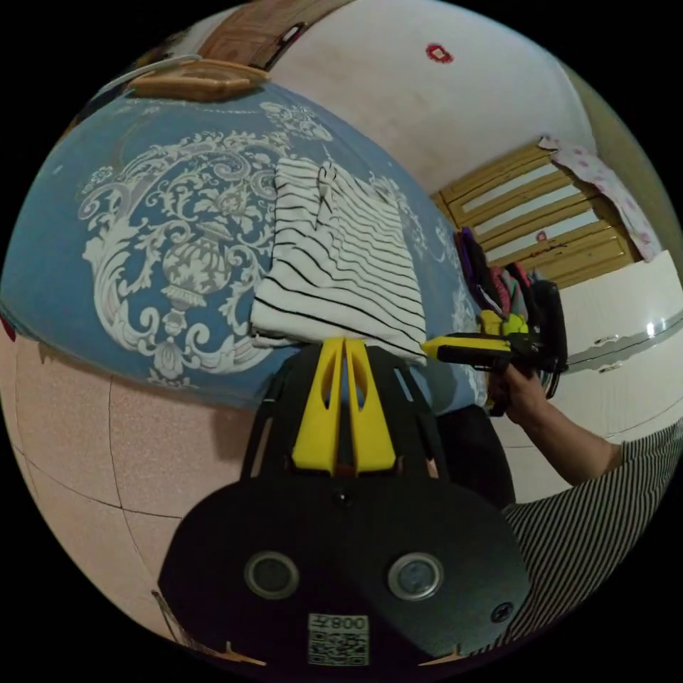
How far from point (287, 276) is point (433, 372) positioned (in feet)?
1.37

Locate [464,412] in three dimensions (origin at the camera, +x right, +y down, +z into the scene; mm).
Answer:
(433, 227, 618)

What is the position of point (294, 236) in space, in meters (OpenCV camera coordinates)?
(-0.073, -0.167, 0.268)

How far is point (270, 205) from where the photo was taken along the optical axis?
0.29m

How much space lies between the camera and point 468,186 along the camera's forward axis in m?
2.02

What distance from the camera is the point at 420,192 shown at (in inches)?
35.26

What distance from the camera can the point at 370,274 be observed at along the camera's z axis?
1.207 ft

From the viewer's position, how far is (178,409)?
614 mm

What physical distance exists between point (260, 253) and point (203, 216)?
0.354ft

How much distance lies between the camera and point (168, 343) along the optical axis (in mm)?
166

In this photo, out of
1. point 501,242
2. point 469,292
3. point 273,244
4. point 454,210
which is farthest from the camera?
point 454,210

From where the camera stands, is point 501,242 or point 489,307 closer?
point 489,307

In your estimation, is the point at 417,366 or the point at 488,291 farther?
the point at 488,291

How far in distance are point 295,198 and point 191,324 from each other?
0.876ft

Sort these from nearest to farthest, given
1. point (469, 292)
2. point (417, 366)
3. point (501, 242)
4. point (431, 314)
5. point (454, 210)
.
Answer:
point (417, 366)
point (431, 314)
point (469, 292)
point (501, 242)
point (454, 210)

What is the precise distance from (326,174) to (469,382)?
76.1 cm

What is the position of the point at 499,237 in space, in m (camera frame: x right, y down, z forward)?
(1.891, -1.340, 1.760)

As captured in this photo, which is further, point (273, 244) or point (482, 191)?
point (482, 191)

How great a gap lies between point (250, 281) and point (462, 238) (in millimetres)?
1306

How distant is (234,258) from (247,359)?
13.9 centimetres

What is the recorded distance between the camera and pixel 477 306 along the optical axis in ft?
3.24

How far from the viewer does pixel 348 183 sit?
386 mm

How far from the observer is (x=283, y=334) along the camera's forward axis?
0.23 metres
